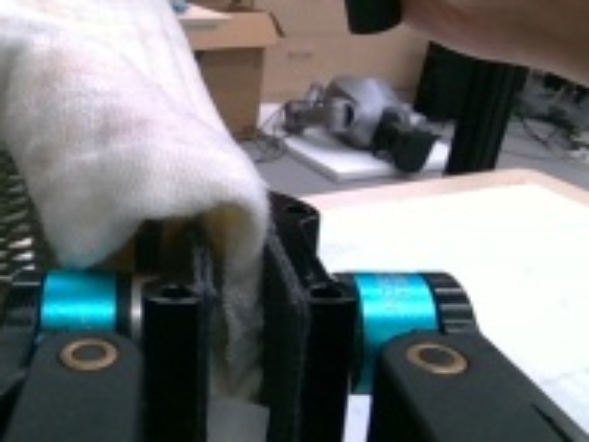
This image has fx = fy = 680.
Between point (249, 70) and point (571, 195), the nearer to the camera turns out to be point (571, 195).
Along the camera's viewing axis, point (549, 139) is 3.51 m out.
Point (249, 70) lies at a distance from point (549, 139) of about 1.62 m.
Depth comparison of point (424, 61) and point (484, 36): the farther is point (424, 61).
Of point (565, 136) and point (415, 158), the lower depth value goes to point (415, 158).
